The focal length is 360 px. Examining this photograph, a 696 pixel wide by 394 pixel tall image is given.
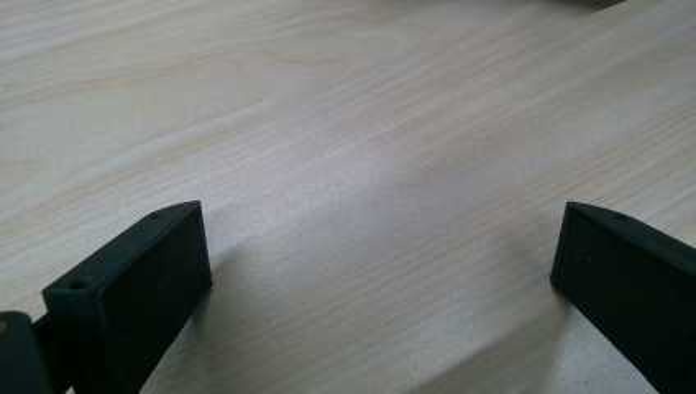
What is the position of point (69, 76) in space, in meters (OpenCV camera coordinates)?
(-0.140, -0.061, 0.178)

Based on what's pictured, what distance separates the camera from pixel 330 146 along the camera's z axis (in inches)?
6.13

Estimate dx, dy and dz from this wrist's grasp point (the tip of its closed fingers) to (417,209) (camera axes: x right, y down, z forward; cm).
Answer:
(1.8, -0.3, 2.9)

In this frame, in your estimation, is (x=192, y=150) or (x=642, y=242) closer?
(x=642, y=242)

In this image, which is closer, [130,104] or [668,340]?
[668,340]

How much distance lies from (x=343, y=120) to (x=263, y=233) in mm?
63

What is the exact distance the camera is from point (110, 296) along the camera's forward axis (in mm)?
65

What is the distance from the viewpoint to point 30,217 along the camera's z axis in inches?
5.62

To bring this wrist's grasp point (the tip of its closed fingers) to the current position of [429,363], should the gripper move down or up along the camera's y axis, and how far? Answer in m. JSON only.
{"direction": "down", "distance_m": 0.048}

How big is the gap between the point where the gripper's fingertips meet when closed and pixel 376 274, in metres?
0.03

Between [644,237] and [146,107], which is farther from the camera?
[146,107]

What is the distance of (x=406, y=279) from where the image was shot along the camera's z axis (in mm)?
132

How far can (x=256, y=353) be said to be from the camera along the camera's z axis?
12.1cm

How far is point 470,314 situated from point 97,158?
0.550 feet

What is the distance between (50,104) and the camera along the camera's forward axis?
0.17 m

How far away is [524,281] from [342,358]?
7.1 centimetres

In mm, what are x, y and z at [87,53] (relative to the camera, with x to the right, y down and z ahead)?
(-137, -76, 186)

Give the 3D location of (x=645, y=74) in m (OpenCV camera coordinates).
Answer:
(0.150, -0.062, 0.178)

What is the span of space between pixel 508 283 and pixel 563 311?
21 mm

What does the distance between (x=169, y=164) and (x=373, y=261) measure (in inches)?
3.81

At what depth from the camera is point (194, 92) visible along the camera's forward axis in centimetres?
17.0

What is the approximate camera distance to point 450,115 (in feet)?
0.54

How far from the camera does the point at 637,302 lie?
0.07 meters

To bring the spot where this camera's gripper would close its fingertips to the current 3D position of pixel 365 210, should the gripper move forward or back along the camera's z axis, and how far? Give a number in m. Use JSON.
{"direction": "forward", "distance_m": 0.028}

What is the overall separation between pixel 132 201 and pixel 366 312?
0.11 m
